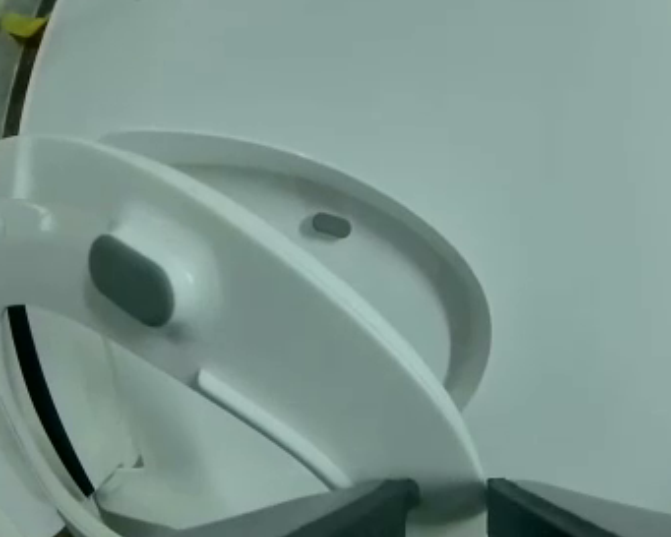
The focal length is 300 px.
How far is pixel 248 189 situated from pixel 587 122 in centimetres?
37.2

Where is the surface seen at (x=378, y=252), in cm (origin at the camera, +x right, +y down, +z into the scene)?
(3.8, -1.5, 27.6)

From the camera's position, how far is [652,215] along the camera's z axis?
23.8 centimetres

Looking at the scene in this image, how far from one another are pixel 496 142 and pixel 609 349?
0.948ft

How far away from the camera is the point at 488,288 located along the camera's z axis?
0.910ft

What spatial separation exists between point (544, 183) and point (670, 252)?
0.212m

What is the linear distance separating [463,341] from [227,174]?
288mm

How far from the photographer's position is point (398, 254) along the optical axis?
0.899 feet

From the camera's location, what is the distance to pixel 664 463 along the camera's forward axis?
0.227 metres

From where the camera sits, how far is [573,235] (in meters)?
0.262

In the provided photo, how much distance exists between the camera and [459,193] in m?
0.281

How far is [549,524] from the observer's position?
0.147 ft

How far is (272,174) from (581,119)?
339 millimetres

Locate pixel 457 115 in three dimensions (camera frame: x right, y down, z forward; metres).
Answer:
(0.110, -0.160, 0.278)

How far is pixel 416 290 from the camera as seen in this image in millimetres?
281

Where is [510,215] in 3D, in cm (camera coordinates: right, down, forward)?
(17.4, -6.3, 27.5)

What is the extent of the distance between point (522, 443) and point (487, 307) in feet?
0.643

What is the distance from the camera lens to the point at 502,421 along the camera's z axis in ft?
0.924
